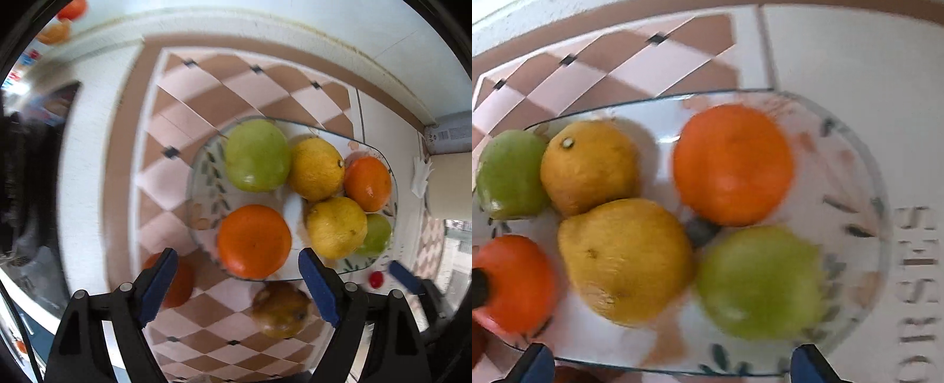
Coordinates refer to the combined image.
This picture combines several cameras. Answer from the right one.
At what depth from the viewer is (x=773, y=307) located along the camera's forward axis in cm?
13.1

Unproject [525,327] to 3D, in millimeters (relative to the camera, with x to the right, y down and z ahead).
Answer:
(-103, 74, 153)

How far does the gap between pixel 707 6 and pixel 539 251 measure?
235mm

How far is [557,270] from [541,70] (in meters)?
0.191

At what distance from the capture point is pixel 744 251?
13.9 cm

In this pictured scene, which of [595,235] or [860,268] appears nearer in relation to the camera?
[595,235]

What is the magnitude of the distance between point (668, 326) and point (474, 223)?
6.50 inches

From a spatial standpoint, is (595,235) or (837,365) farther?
(837,365)

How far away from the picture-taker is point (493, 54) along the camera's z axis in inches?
11.44

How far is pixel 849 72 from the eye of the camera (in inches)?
8.53

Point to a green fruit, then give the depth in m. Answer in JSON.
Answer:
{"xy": [758, 282], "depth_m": 0.132}

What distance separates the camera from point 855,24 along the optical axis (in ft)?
0.754

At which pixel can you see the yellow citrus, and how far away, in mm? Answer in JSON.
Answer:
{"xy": [626, 261], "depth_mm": 131}

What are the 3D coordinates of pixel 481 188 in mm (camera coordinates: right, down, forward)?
(-142, -9, 173)

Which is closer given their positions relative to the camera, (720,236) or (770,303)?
(770,303)

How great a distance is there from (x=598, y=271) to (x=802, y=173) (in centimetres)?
12.5

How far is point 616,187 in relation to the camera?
0.541ft

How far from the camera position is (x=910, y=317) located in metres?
0.164

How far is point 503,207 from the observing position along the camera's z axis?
0.173 m
